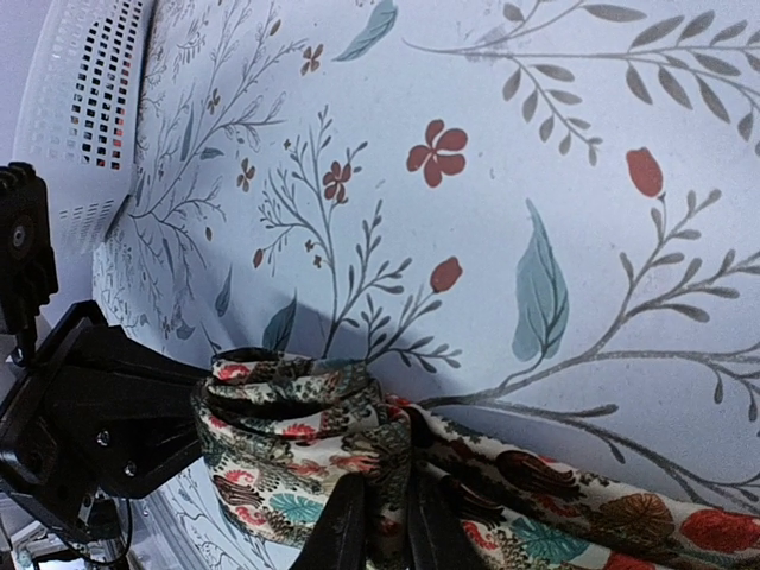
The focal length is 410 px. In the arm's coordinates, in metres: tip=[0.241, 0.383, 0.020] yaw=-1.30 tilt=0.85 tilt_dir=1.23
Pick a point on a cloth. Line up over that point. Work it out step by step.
Cloth: at (289, 424)
Spot straight below the gripper: (411, 476)
Gap right in the image ≈ -0.012 m
Gap up in the image ≈ 0.019 m
Image right, in the arm's axes = (cos(yaw), sin(yaw)) = (cos(-1.30), sin(-1.30)) = (0.267, -0.964)
Image up, in the arm's axes = (-sin(yaw), cos(yaw)) = (0.964, 0.267)
Move = gap right × image right + gap up × image up = -0.012 × (0.267, -0.964) + 0.019 × (0.964, 0.267) = (0.015, 0.017) m
Goal = tip + move = (0.241, 0.383) + (0.015, 0.017) = (0.256, 0.400) m
Distance to move = √(0.015² + 0.017²) = 0.023 m
Lined up before the move (within 0.02 m)? 0.023 ≥ 0.02, so no
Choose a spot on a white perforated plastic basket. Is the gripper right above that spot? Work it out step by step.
White perforated plastic basket: at (77, 118)
Spot straight below the gripper: (411, 476)
Gap right in the image ≈ -0.264 m
Gap up in the image ≈ 0.185 m
Image right, in the arm's axes = (cos(yaw), sin(yaw)) = (cos(-1.30), sin(-1.30)) = (0.267, -0.964)
Image up, in the arm's axes = (-sin(yaw), cos(yaw)) = (0.964, 0.267)
Move = gap right × image right + gap up × image up = -0.264 × (0.267, -0.964) + 0.185 × (0.964, 0.267) = (0.108, 0.304) m
Goal = tip + move = (0.241, 0.383) + (0.108, 0.304) = (0.349, 0.687) m
Distance to move = √(0.108² + 0.304²) = 0.323 m
Lined up (within 0.02 m)? 0.323 ≥ 0.02, so no
